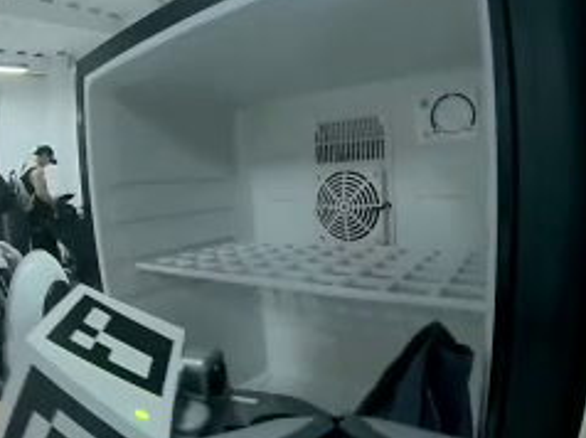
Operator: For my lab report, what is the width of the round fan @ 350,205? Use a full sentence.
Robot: The physical width of the round fan @ 350,205 comes out to 8.1cm.
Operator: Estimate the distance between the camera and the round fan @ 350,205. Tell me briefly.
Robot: The depth of the round fan @ 350,205 is 41.9cm.
